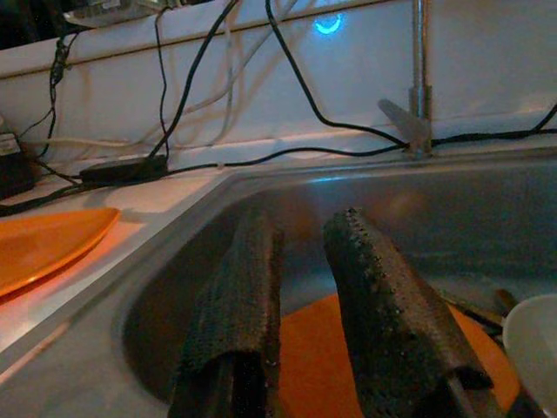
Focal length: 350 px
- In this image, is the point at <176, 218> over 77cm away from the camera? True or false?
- False
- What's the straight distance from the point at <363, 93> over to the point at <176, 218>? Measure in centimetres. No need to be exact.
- About 30cm
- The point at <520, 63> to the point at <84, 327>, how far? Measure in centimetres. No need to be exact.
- About 54cm
